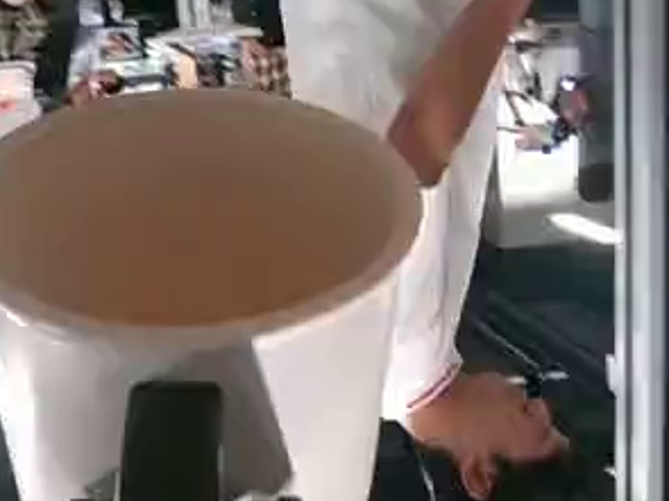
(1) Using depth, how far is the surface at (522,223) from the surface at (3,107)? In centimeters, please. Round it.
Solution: Roughly 409 cm in a straight line.
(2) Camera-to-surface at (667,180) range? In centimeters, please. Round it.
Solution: It's 64 cm away.
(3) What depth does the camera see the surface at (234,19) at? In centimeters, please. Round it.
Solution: The camera is 496 cm from the surface at (234,19).
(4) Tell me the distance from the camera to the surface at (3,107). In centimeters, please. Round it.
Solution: Estimated at 559 cm.
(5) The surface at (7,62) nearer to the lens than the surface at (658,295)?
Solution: No.
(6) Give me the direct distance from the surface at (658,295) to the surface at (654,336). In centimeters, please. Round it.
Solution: Looks like 3 cm.
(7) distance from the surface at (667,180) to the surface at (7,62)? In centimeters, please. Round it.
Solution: 520 cm or so.
